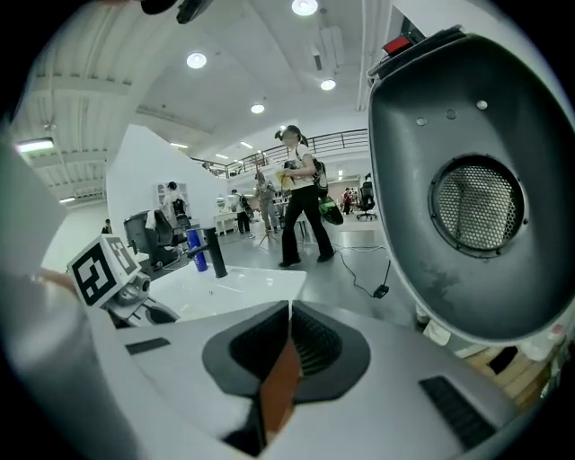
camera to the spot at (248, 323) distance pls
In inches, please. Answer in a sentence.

The estimated depth of the spot at (248, 323) from the camera is 2.7 inches.

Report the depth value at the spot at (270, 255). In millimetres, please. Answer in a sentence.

The depth of the spot at (270, 255) is 2042 millimetres.

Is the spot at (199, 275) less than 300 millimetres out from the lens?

no

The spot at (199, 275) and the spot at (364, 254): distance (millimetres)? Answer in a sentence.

The 3D distance between the spot at (199, 275) and the spot at (364, 254) comes to 1709 millimetres.

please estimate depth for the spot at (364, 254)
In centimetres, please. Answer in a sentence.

The distance from the camera to the spot at (364, 254) is 157.6 centimetres.

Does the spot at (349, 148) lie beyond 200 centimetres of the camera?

yes

